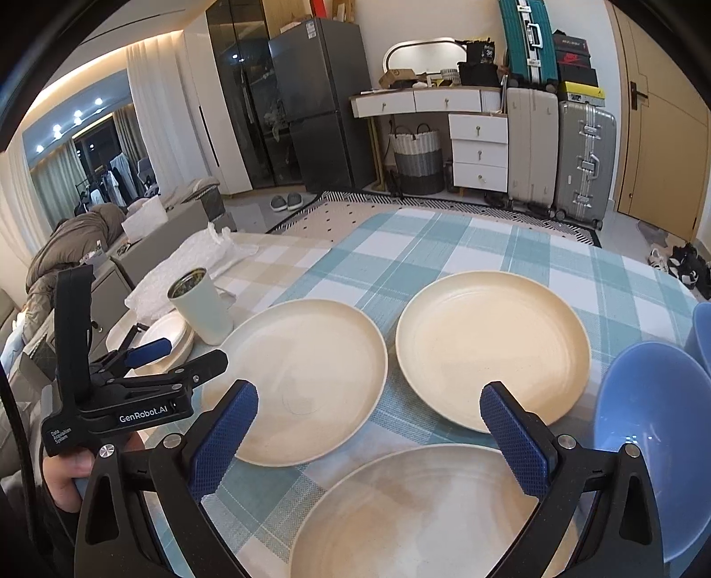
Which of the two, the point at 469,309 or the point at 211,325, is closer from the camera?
the point at 469,309

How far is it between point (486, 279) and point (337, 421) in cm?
24.9

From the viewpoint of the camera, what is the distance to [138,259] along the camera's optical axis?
847mm

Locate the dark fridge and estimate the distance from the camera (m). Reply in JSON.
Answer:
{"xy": [320, 102], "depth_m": 1.648}

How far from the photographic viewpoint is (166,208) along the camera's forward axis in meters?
1.18

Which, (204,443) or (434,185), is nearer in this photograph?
(204,443)

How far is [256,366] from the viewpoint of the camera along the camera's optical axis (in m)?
0.31

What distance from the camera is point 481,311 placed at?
12.17 inches

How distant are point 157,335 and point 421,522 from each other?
0.60m

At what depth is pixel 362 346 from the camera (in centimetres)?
30.7

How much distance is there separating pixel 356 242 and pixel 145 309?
2.045 ft

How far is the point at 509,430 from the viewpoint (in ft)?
0.26

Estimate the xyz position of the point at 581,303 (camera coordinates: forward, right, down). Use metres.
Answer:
(0.286, 0.292, -0.006)

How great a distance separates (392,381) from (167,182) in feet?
12.25

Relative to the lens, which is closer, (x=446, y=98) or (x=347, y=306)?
(x=347, y=306)

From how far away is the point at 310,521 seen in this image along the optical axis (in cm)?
16.6

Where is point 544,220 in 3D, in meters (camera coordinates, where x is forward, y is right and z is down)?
(1.368, 1.103, -0.539)

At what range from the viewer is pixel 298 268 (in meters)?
0.68
